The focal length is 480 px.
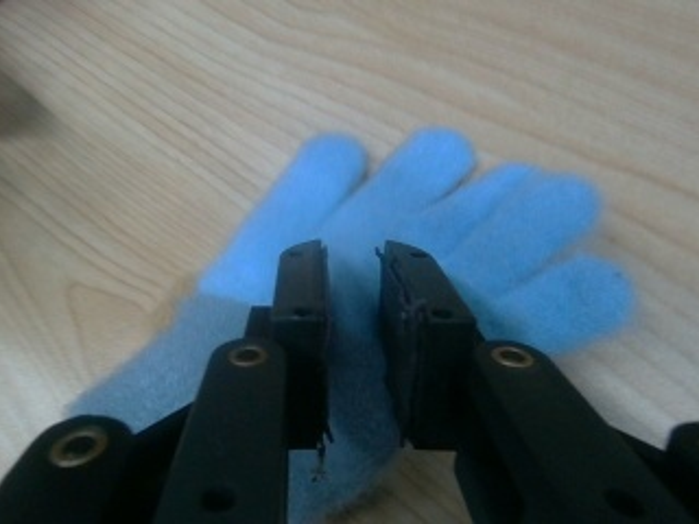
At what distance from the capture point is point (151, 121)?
0.520 ft

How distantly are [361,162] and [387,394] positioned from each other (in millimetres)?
73

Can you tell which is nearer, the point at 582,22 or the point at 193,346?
the point at 193,346

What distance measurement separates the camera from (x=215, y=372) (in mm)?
66

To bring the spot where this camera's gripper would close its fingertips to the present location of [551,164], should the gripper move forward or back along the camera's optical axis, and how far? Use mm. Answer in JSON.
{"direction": "forward", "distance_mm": 28}

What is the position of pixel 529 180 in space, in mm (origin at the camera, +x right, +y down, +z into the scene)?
(41, -19, 112)

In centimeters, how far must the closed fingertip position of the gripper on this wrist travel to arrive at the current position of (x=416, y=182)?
3.3

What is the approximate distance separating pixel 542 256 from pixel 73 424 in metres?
0.089

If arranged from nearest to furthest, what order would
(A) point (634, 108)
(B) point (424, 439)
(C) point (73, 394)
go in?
(B) point (424, 439) < (C) point (73, 394) < (A) point (634, 108)

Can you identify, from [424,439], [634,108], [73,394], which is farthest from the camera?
[634,108]

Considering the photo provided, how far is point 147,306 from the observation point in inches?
5.11

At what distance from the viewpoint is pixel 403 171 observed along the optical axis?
125mm

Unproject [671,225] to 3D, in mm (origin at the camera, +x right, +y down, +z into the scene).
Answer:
(83, -9, 130)

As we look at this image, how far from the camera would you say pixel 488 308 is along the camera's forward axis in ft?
0.317

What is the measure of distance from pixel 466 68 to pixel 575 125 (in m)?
0.038

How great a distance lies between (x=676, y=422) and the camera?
0.364 ft

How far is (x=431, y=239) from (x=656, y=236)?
0.214 ft

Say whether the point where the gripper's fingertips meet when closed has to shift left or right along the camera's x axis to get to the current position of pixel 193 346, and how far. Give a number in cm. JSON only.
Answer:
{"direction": "left", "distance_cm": 3.0}

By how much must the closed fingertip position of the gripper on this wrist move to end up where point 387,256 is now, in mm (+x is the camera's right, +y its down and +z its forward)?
(9, -7, -17)

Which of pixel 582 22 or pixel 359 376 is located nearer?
pixel 359 376

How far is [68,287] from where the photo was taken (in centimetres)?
13.4

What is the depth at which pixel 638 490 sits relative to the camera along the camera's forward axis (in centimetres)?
5.0

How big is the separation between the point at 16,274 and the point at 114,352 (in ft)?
0.149

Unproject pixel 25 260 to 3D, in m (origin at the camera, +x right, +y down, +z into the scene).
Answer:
(-0.101, 0.000, 0.139)

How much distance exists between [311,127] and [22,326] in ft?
0.347

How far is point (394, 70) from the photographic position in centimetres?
16.0

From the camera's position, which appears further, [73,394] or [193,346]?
[73,394]
